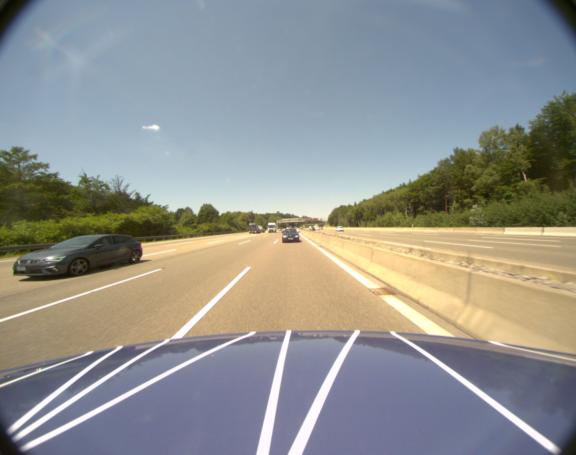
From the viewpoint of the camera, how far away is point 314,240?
20.8 m

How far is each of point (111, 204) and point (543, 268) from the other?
65.0 meters

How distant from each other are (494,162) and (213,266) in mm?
64705

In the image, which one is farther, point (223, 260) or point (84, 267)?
point (223, 260)

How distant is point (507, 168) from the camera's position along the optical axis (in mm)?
43374

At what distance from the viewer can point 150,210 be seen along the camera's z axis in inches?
1423

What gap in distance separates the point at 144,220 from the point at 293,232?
85.8 ft

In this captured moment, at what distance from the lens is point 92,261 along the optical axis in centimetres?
778

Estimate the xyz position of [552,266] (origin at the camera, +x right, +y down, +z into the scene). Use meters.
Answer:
(9.60, 1.32, 7.37)

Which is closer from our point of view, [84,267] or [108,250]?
[84,267]

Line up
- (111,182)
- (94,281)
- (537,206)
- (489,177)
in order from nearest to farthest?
1. (94,281)
2. (537,206)
3. (489,177)
4. (111,182)

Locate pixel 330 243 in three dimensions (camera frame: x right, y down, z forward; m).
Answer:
(2.69, 0.91, 13.16)

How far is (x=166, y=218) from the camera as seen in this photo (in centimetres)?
3866

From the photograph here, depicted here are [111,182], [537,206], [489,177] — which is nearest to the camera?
[537,206]

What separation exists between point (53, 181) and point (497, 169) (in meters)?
95.1

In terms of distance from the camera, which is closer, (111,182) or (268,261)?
(268,261)

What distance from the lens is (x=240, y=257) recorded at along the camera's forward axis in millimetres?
11821

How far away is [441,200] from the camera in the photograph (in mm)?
62230

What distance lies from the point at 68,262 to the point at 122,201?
61.2 meters

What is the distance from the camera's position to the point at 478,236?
22361 millimetres

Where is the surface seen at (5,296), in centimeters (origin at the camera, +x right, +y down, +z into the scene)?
(-769, 181, 548)

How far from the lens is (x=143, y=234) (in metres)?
33.9

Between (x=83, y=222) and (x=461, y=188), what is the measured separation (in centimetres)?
7515
